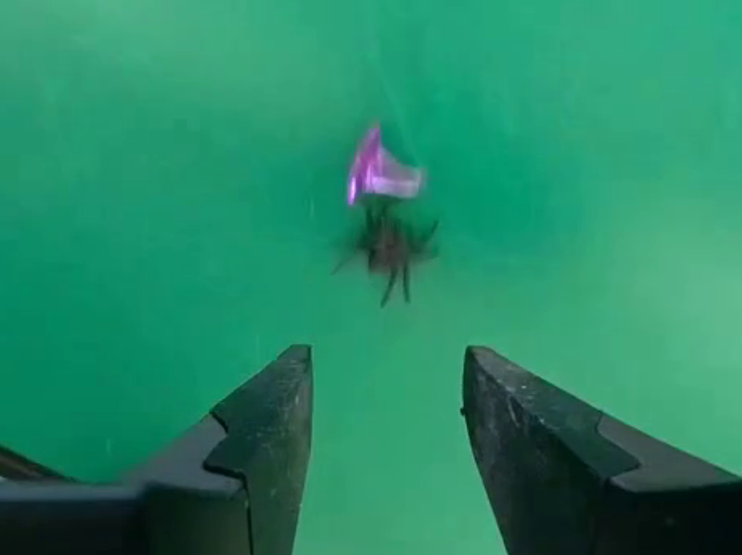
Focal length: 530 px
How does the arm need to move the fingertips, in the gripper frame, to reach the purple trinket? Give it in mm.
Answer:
To land the fingertips on the purple trinket, translate the gripper 3 mm left, 34 mm up and 64 mm forward.
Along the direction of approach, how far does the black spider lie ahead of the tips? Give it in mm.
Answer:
The forward distance from the fingertips along the gripper's pointing direction to the black spider is 63 mm.
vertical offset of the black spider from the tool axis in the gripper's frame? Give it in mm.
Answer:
Looking through the wrist camera, the vertical separation between the gripper's forward line and the black spider is 10 mm up.
